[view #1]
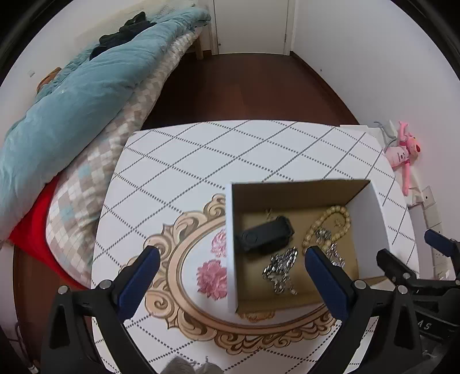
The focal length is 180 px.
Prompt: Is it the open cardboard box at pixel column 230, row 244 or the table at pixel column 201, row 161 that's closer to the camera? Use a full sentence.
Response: Of the open cardboard box at pixel column 230, row 244 and the table at pixel column 201, row 161, the shallower in depth is the open cardboard box.

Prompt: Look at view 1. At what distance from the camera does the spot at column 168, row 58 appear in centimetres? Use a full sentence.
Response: The spot at column 168, row 58 has a depth from the camera of 57.1 cm.

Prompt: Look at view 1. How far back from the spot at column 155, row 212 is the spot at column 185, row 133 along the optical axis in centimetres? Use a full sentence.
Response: From the camera, the spot at column 185, row 133 is more distant than the spot at column 155, row 212 by 6.8 cm.

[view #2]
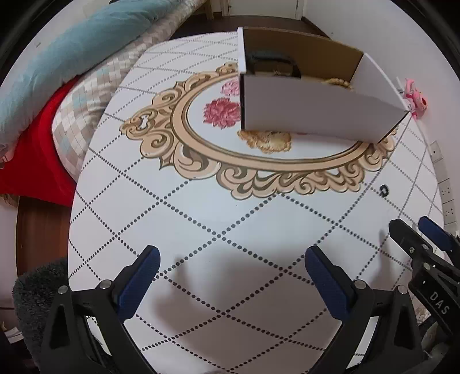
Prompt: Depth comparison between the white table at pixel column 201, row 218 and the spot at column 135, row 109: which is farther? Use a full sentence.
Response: Between the white table at pixel column 201, row 218 and the spot at column 135, row 109, the greater distance from the camera belongs to the spot at column 135, row 109.

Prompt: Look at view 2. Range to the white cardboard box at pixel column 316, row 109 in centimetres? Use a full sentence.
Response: The image puts the white cardboard box at pixel column 316, row 109 at a depth of 13.0 cm.

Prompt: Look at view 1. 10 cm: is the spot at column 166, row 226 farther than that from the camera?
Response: Yes

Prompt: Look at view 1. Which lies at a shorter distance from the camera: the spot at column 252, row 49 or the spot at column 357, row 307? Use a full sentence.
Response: Of the spot at column 357, row 307 and the spot at column 252, row 49, the one nearer the lens is the spot at column 357, row 307.

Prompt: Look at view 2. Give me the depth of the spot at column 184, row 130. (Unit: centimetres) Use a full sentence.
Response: Measured from the camera, the spot at column 184, row 130 is 17.6 cm away.

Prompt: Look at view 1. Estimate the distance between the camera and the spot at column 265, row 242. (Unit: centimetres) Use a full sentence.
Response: The distance between the lens and the spot at column 265, row 242 is 15.8 cm.

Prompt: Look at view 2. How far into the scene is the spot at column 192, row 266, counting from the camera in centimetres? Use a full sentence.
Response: The spot at column 192, row 266 has a depth from the camera of 13.6 cm.

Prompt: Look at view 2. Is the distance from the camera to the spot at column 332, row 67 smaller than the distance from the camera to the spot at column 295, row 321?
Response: No

